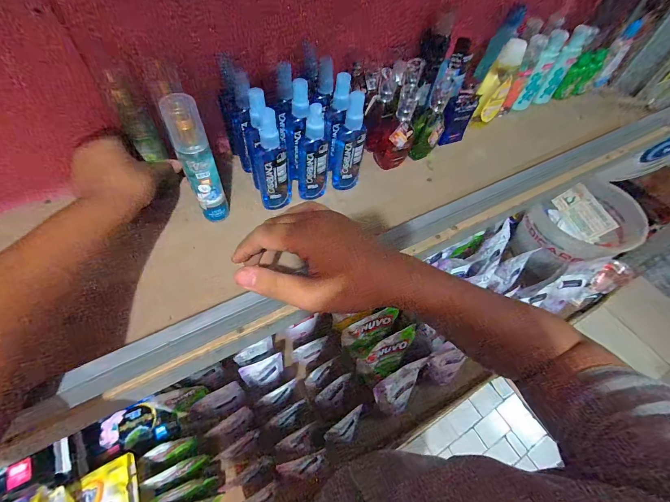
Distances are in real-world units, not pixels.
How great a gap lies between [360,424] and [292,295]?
0.481m

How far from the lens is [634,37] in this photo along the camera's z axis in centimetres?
62.4

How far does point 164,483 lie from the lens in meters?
0.524

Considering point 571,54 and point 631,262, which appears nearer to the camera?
point 571,54

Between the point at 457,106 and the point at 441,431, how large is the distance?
4.253 ft

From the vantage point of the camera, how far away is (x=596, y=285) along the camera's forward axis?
2.778 feet

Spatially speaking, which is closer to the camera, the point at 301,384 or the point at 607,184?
the point at 301,384

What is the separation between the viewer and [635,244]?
0.774 meters

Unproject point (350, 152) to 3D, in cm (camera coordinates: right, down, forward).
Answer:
(2.1, -13.6, 42.1)

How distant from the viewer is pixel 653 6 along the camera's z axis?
2.025 feet

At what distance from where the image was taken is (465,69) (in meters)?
0.479

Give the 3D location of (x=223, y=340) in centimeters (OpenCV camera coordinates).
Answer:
(-12.1, 9.7, 33.0)

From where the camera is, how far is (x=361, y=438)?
597mm

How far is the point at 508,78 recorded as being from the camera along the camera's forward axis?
0.525m

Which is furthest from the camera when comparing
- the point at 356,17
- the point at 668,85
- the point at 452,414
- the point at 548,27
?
the point at 452,414

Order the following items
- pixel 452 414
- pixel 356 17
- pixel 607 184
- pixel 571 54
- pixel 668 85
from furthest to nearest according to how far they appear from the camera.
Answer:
pixel 452 414
pixel 607 184
pixel 668 85
pixel 571 54
pixel 356 17

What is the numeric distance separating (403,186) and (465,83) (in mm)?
192

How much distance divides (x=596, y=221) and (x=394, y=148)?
0.722m

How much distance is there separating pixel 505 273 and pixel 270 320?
2.106 ft

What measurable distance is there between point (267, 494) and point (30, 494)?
0.333 metres

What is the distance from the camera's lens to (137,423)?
58.5cm

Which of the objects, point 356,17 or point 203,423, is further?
point 203,423

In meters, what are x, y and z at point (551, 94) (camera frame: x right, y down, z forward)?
(0.460, -0.333, 0.646)
